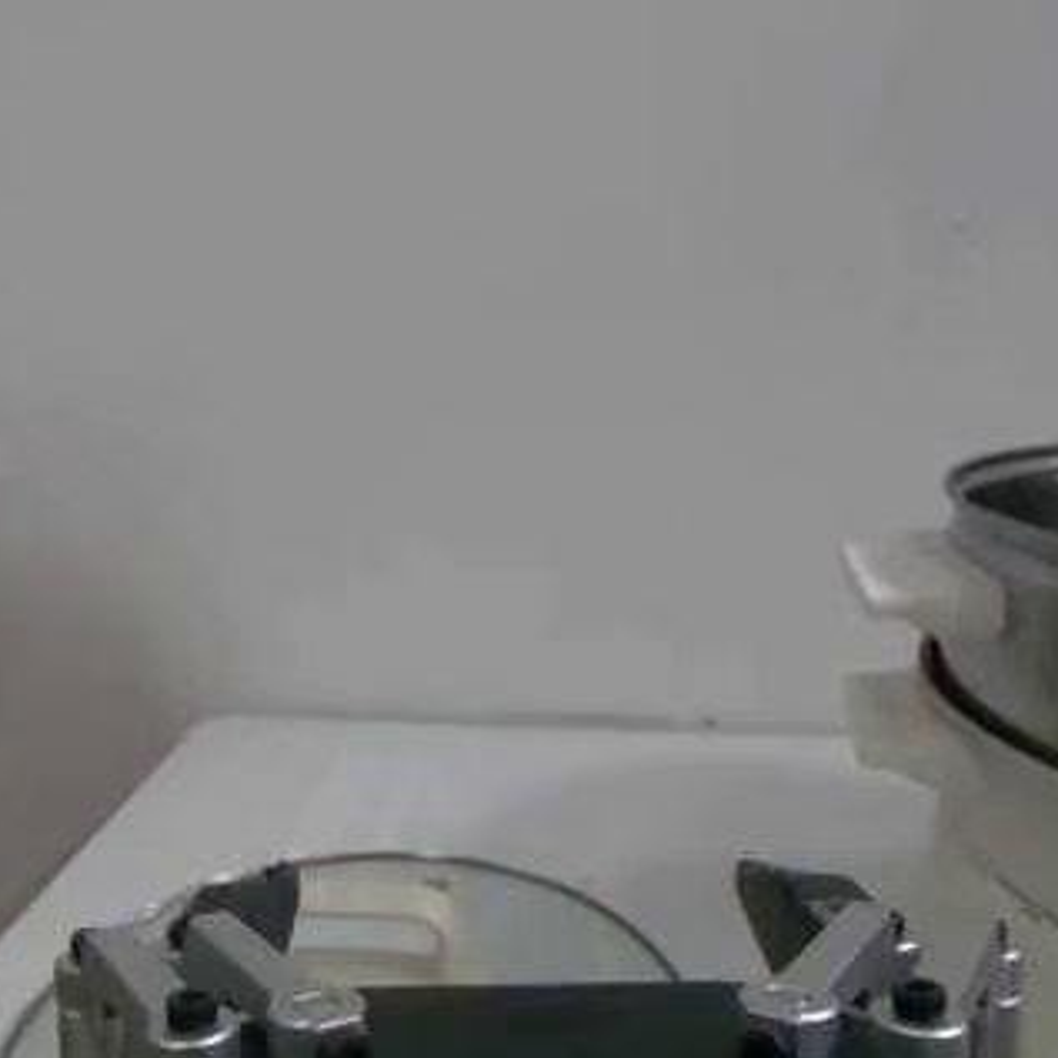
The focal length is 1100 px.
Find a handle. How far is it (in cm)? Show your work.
Location: (926, 585)
Edges: (856, 585), (999, 585)
Size in the image = 999 - 856 = 143 px
True size ≈ 4.6 cm
Distance from the camera = focal length · true size / size in the image = 1100 · 4.6 / 143 = 35.4 cm
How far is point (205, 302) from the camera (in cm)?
70.8
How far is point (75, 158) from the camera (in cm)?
69.2
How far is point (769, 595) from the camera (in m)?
0.719
